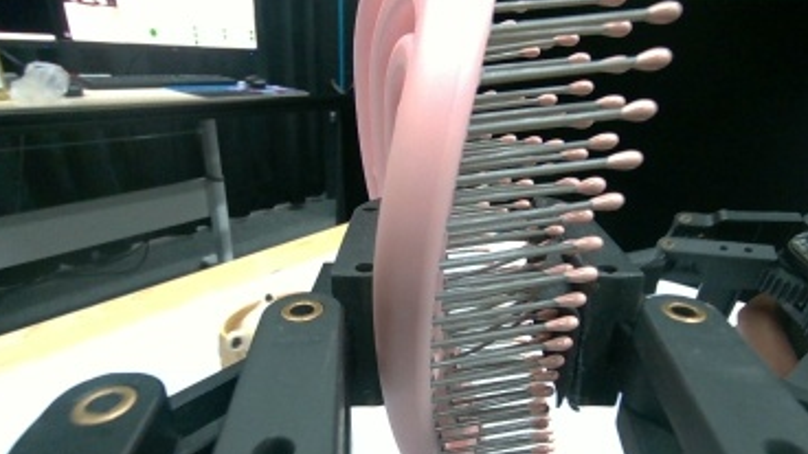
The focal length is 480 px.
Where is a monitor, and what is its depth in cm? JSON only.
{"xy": [172, 20], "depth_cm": 151.5}
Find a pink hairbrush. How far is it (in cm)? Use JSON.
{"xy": [475, 327], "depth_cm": 8.8}
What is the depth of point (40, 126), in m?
0.906
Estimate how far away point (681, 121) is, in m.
1.059
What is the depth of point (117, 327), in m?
0.422
